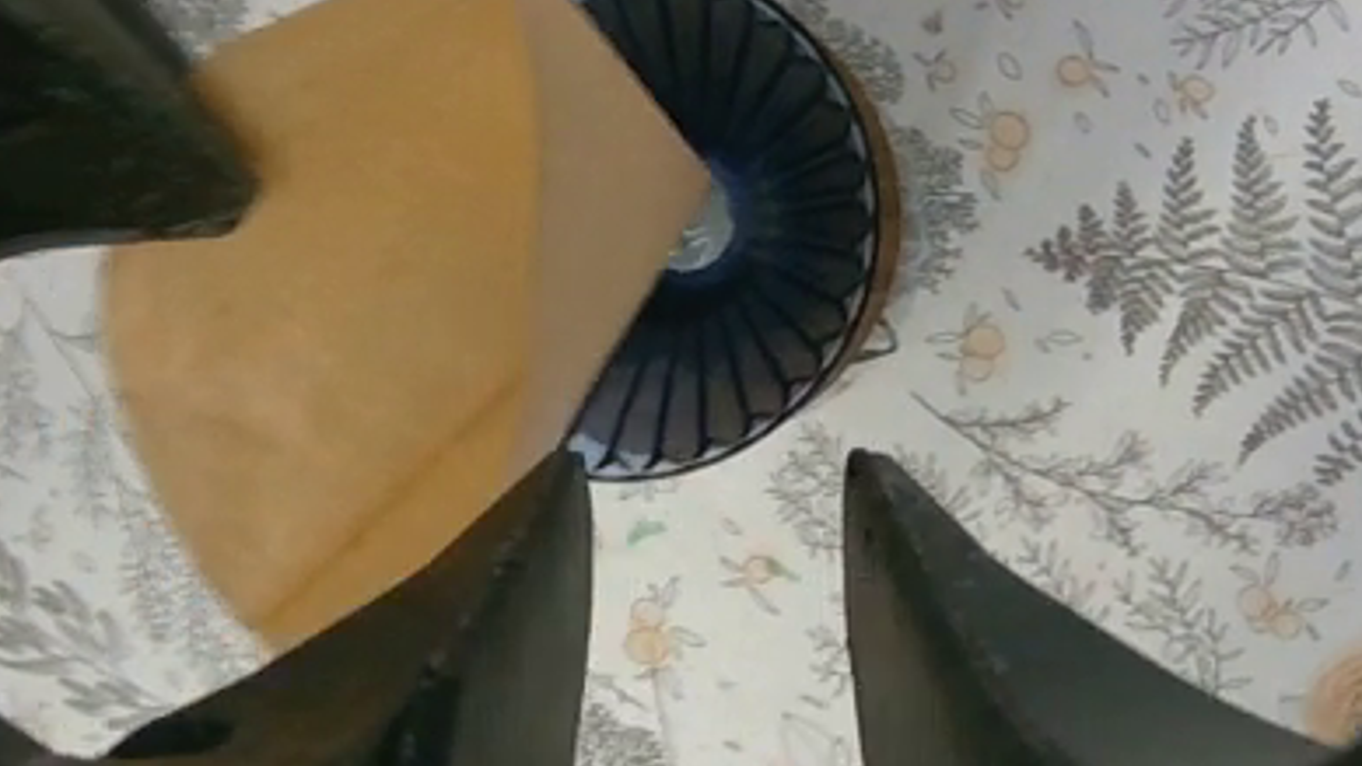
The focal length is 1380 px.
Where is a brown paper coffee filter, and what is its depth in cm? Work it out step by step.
Position in the image: (348, 369)
Endpoints: (142, 461), (611, 56)
Apparent span = sqrt((611 - 142)**2 + (461 - 56)**2) = 620 px
Real span ~ 9.0 cm
Depth = focal length * real span / apparent span = 1380 * 9.0 / 620 = 20.0 cm
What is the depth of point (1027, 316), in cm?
39.0
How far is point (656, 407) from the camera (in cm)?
26.3
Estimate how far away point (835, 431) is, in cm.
40.0
